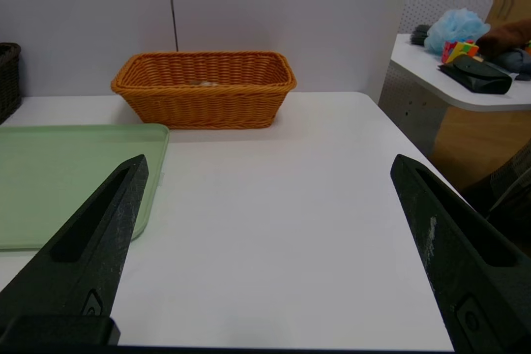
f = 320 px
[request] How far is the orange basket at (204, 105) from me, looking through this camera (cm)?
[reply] 50.6 cm
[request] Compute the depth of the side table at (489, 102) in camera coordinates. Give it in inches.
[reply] 25.7 in
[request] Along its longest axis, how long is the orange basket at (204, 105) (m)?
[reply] 0.268 m
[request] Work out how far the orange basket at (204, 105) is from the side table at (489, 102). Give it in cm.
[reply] 59.1 cm
